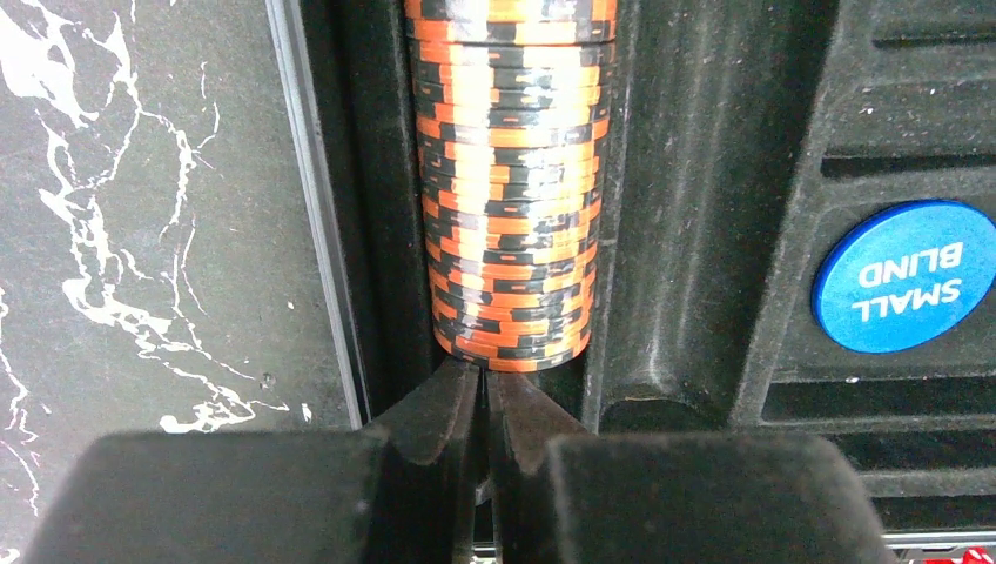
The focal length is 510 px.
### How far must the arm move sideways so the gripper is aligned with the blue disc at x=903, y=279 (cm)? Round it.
12 centimeters right.

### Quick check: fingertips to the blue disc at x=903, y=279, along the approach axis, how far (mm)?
12 millimeters.

